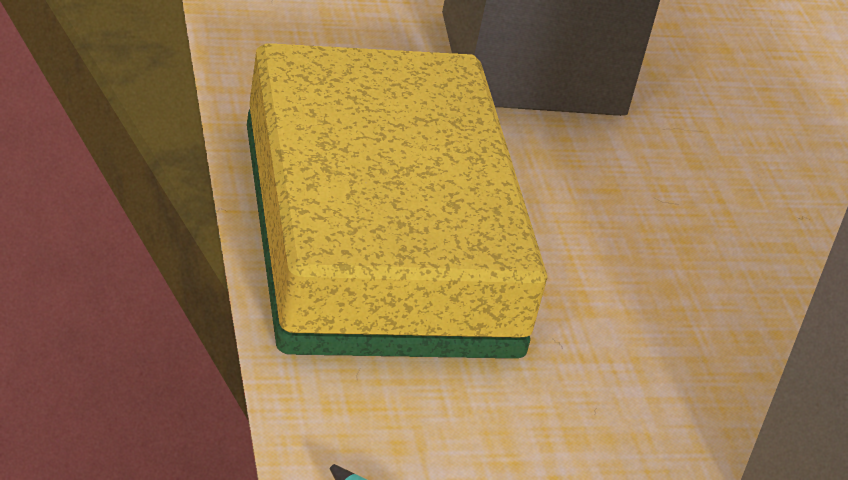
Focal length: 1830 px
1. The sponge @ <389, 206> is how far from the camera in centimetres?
43.6 centimeters.
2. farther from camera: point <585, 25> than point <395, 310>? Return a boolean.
True
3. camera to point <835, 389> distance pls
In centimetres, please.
38.3 centimeters.
